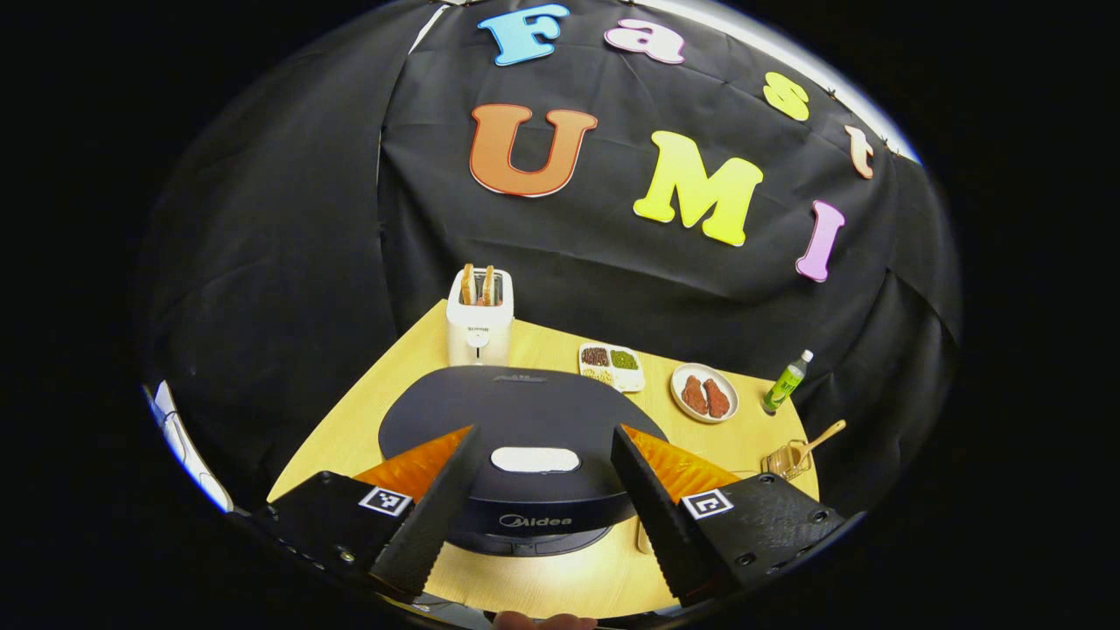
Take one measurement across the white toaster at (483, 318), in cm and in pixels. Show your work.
Actual size ≈ 11.3 cm
Edge pixels: (447, 318), (513, 318)
Size in the image = 513 - 447 = 66 px
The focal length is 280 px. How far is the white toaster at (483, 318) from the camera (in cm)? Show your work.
Depth = focal length * actual size / size in the image = 280 * 11.3 / 66 = 47.9 cm
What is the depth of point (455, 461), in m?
0.103
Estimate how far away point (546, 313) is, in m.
0.800
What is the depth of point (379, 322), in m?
0.804
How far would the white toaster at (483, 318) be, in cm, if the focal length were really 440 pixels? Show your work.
Depth = focal length * actual size / size in the image = 440 * 11.3 / 66 = 75.3 cm
